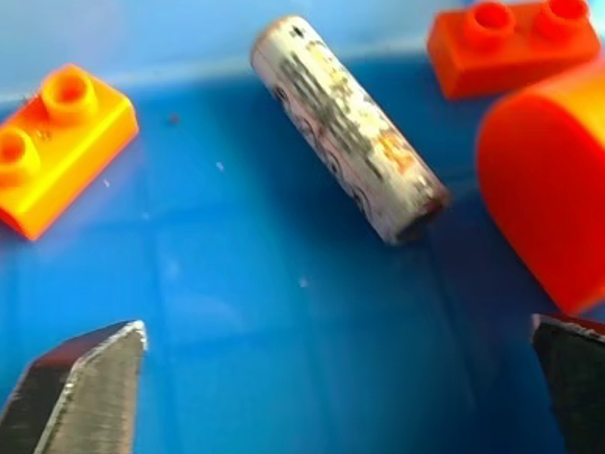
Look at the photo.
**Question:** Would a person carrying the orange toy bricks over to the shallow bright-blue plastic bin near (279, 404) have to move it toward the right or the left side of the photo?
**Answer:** Right

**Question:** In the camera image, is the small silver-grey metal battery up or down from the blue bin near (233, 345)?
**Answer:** Up

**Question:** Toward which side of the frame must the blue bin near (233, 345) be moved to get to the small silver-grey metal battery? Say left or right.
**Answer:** Right

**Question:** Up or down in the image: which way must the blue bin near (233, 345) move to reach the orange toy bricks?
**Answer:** Up

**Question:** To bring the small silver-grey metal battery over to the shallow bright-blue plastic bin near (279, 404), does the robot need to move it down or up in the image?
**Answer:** Down

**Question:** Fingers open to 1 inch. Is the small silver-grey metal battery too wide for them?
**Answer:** No

